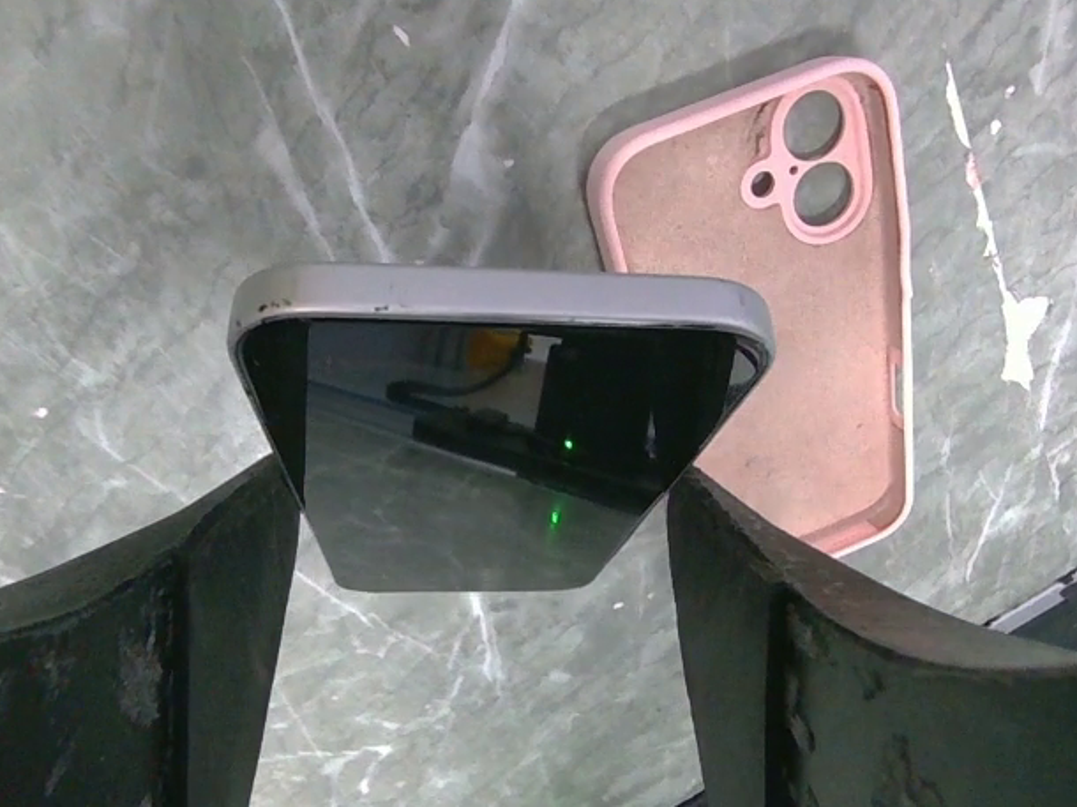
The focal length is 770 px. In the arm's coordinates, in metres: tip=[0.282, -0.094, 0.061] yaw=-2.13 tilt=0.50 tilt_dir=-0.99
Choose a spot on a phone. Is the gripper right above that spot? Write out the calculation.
Phone: at (493, 405)
Where the gripper would land: (489, 477)
Offset right in the image ≈ -0.005 m
Offset up in the image ≈ 0.031 m
Image right, in the arm's axes = (cos(yaw), sin(yaw)) = (cos(-2.13), sin(-2.13)) = (-0.531, -0.848)
Image up, in the arm's axes = (-sin(yaw), cos(yaw)) = (0.848, -0.531)
Move = offset right × image right + offset up × image up = -0.005 × (-0.531, -0.848) + 0.031 × (0.848, -0.531) = (0.029, -0.012) m
Target = tip + move = (0.282, -0.094) + (0.029, -0.012) = (0.311, -0.106) m
Length of the move = √(0.029² + (-0.012)²) = 0.031 m
Lined up (within 0.02 m)? 0.031 ≥ 0.02, so no
